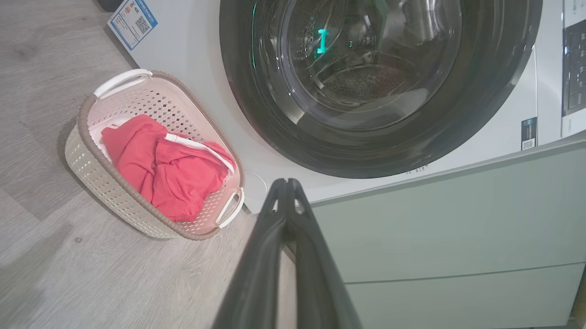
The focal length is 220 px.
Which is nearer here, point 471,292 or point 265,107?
point 265,107

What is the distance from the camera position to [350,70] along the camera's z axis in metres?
0.447

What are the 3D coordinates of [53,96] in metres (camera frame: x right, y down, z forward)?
(-0.435, -0.140, 0.385)

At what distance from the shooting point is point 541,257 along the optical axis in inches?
22.90

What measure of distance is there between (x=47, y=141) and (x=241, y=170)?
0.352 metres

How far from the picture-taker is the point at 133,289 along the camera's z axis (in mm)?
416

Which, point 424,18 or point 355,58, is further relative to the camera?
point 355,58

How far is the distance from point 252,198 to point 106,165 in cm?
41.7

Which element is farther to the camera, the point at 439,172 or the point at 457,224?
the point at 457,224

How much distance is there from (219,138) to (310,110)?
0.219 m

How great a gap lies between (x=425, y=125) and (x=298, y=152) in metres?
0.254

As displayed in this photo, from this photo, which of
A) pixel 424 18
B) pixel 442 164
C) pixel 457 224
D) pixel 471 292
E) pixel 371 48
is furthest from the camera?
pixel 471 292

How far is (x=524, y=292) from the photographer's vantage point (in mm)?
677

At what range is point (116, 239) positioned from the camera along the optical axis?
0.418m

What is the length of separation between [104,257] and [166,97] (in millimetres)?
330

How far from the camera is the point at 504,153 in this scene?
437 mm

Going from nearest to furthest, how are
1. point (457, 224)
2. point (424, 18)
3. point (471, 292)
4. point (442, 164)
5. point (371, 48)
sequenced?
1. point (424, 18)
2. point (371, 48)
3. point (442, 164)
4. point (457, 224)
5. point (471, 292)

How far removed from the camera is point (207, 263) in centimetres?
57.6

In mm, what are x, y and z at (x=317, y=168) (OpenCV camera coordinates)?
(56, -11, 506)

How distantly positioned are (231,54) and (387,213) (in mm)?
537

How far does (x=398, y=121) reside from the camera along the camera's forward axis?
44.0 cm

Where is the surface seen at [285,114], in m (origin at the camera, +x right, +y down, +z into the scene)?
(-0.014, -0.122, 0.467)

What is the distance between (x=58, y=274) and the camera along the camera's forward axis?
0.331 metres
